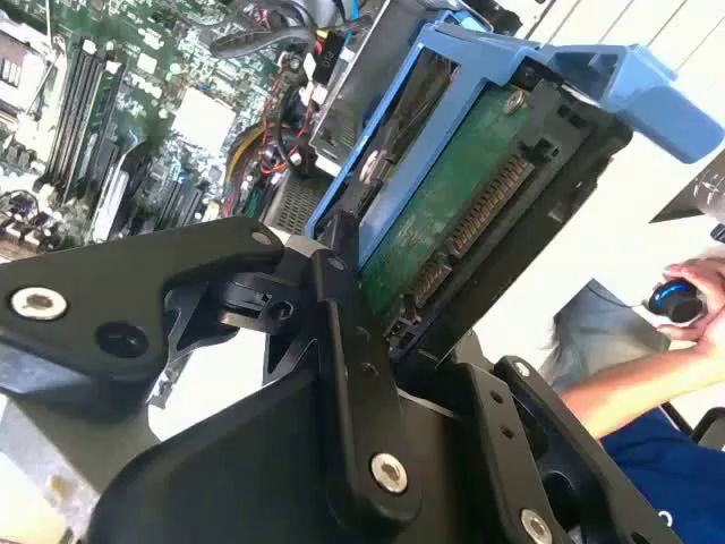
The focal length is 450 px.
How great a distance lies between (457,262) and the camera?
0.342 ft

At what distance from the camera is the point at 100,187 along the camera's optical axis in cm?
42.7

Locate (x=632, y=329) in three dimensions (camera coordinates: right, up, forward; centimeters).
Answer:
(40.3, -8.8, 66.0)

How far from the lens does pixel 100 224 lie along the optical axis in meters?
0.385

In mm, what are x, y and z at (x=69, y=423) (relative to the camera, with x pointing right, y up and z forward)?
(-41, -22, 62)

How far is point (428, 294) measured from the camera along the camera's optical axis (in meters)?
0.109

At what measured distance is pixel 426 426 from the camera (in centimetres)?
8.9

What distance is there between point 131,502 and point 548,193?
8.7 centimetres

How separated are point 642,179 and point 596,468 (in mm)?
450

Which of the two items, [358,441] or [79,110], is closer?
[358,441]

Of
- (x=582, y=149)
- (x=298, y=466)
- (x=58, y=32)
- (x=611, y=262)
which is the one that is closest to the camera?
(x=298, y=466)

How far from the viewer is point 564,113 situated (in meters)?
0.087

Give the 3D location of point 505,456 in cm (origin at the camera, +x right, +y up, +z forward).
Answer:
(2.7, -3.4, 8.2)

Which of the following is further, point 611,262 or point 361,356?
point 611,262

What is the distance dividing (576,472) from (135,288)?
96 mm

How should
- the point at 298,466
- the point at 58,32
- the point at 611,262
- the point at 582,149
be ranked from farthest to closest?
the point at 611,262 → the point at 58,32 → the point at 582,149 → the point at 298,466

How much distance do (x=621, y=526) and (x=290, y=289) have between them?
0.082 m

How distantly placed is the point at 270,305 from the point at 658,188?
1.595ft

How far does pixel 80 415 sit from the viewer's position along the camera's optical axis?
0.210 ft

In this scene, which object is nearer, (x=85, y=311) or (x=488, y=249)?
(x=85, y=311)

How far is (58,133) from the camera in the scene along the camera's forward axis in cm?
40.4

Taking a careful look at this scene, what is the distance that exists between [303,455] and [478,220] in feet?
0.206

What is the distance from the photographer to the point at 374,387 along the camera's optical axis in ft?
0.258
